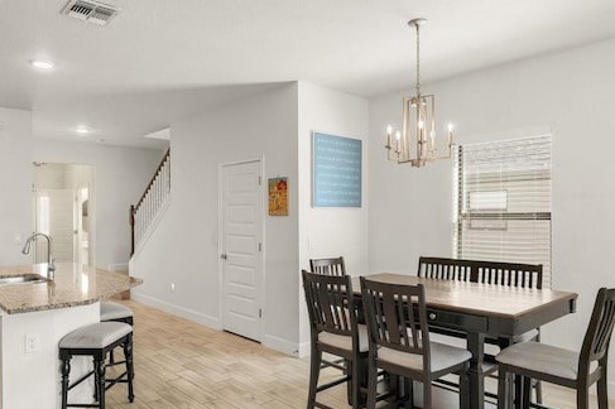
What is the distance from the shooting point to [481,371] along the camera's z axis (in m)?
2.69

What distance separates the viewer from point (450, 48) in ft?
12.3

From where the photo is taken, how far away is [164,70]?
13.4ft

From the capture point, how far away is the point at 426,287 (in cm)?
331

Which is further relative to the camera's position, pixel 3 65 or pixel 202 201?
pixel 202 201

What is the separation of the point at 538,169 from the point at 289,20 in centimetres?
249

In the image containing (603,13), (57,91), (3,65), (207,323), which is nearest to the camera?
(603,13)

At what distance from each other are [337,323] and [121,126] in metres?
5.29

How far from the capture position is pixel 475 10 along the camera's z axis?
3069 mm

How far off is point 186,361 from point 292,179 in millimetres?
2057

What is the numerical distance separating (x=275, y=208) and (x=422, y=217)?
1522 millimetres

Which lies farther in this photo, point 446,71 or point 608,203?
point 446,71

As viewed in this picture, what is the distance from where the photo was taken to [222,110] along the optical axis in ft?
18.0

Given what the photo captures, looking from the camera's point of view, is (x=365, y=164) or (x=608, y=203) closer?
(x=608, y=203)

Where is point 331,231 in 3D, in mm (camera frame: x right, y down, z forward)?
(246, 292, 4833)

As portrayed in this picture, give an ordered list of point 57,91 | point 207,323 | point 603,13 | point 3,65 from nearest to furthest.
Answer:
1. point 603,13
2. point 3,65
3. point 57,91
4. point 207,323

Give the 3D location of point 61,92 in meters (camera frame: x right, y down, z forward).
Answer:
(-2.65, -1.20, 4.76)

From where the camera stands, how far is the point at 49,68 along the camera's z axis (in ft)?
13.0

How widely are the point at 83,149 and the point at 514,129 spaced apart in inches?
286

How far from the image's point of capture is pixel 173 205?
6.33m

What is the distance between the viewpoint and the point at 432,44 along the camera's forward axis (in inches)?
144

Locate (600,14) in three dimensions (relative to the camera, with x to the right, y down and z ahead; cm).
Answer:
(194, -126, 321)

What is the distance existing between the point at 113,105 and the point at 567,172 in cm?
482
